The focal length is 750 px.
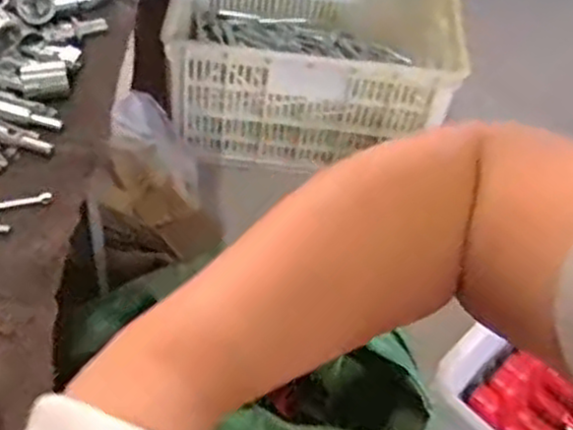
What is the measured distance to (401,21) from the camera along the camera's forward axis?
1.425m

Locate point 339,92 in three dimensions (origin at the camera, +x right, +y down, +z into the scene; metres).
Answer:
(0.083, -0.201, 1.214)

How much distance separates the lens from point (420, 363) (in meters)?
0.788

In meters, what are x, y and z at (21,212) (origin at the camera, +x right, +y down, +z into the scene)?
(-0.175, -0.002, 0.481)

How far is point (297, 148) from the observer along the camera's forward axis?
1315 mm

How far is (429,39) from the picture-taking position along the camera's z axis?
4.748 ft

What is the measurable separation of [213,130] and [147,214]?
0.609 feet

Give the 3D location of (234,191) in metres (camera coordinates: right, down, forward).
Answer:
(-0.098, -0.045, 1.373)

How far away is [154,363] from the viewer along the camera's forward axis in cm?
24.9

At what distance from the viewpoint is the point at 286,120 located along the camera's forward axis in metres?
1.274

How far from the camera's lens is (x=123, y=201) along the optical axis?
1.248 metres

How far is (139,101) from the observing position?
124.8 centimetres

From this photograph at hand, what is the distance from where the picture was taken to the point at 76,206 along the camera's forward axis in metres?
0.490
